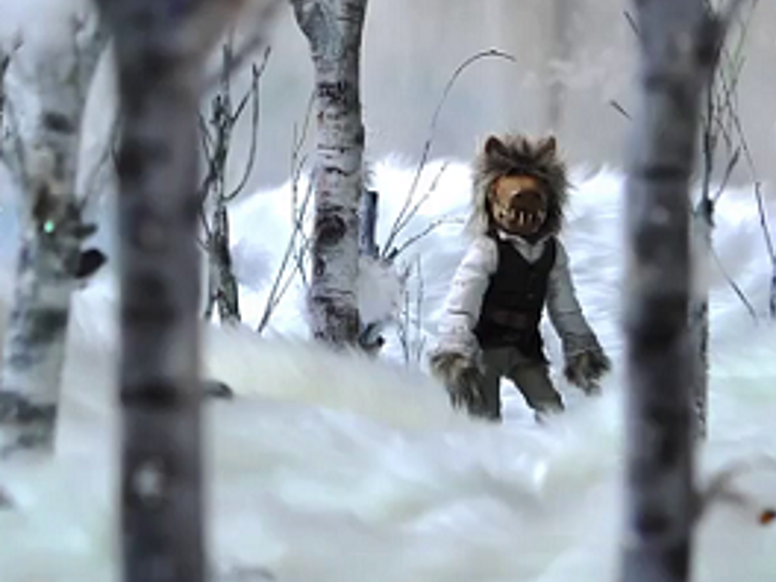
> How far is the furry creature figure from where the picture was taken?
1.29 m.
